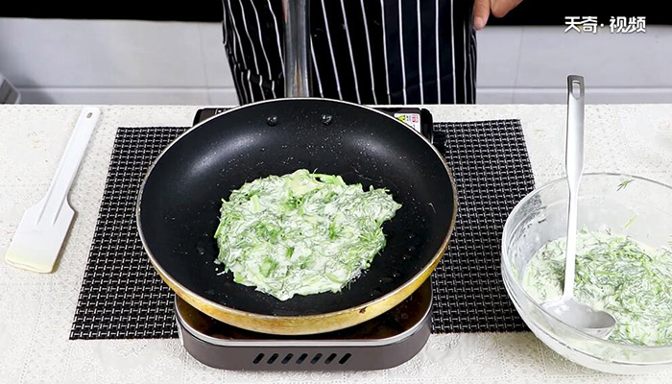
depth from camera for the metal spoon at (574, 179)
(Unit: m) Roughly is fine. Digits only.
1.19

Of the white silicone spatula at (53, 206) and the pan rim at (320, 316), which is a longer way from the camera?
white silicone spatula

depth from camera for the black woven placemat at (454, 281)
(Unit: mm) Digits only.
1261

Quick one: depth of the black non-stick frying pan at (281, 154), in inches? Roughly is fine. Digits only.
52

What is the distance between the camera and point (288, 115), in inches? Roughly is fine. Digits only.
52

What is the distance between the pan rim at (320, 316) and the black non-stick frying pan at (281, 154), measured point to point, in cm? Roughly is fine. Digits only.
27

